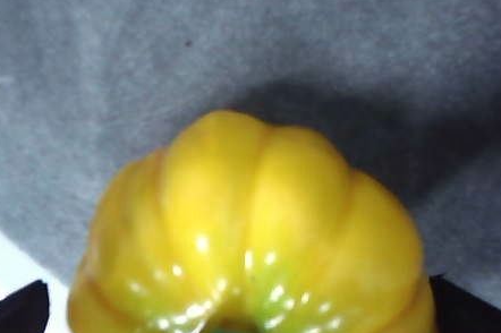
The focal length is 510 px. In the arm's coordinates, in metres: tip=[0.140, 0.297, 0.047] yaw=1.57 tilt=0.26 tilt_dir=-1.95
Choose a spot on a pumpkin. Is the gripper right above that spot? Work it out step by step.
Pumpkin: at (256, 278)
Going straight down, the gripper lands at: (241, 295)
Error right in the image ≈ 0.009 m
Error up in the image ≈ 0.019 m
Image right, in the arm's axes = (cos(yaw), sin(yaw)) = (cos(1.57), sin(1.57)) = (0.001, 1.000)
Image up, in the arm's axes = (-sin(yaw), cos(yaw)) = (-1.000, 0.001)
Move = error right × image right + error up × image up = 0.009 × (0.001, 1.000) + 0.019 × (-1.000, 0.001) = (-0.019, 0.009) m
Goal = tip + move = (0.140, 0.297) + (-0.019, 0.009) = (0.121, 0.306) m
Distance to move = √((-0.019)² + 0.009²) = 0.021 m
Lined up (within 0.02 m)? 0.021 ≥ 0.02, so no
